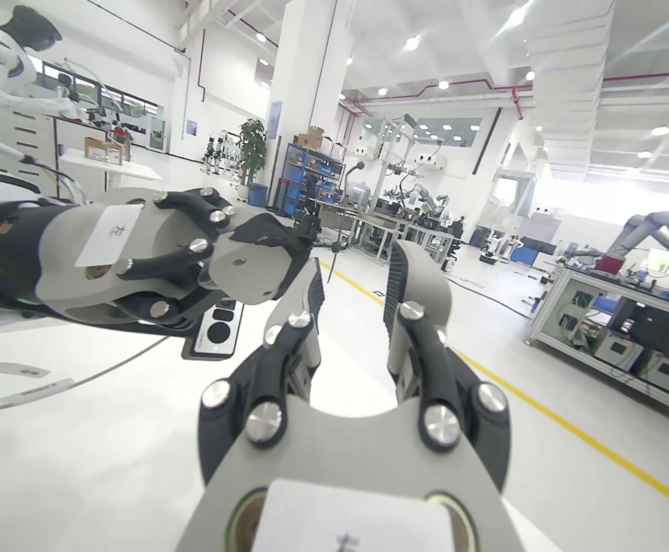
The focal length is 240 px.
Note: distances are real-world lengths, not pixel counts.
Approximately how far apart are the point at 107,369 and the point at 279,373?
0.459 meters

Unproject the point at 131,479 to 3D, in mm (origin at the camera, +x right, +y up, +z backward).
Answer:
(-238, -235, -246)

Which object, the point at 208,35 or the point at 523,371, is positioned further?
the point at 208,35

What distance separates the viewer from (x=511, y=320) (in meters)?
3.204

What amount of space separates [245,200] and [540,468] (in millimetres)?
5680

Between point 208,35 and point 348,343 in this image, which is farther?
point 208,35

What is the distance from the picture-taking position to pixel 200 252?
0.109m

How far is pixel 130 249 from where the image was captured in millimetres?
114

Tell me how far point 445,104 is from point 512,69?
71.60 inches

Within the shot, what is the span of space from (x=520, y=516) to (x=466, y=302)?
11.186 feet

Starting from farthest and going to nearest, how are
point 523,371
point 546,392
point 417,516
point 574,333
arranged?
1. point 574,333
2. point 523,371
3. point 546,392
4. point 417,516

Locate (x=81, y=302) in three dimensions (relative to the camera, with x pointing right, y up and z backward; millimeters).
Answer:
(-123, -20, -104)

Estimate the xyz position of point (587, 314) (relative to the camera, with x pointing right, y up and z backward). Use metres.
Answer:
(2.637, -0.635, -2.633)

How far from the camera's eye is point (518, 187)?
615.2cm

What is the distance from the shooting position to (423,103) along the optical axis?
6373mm

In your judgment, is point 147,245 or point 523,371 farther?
point 523,371

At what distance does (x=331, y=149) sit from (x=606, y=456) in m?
5.388

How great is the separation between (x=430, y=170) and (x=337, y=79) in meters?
3.215

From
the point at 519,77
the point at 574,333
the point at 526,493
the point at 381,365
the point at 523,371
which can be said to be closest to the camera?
the point at 526,493

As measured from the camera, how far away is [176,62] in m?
5.341

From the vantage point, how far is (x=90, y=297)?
0.104 metres

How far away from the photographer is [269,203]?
514.2 centimetres

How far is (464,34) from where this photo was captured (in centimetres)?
427.9
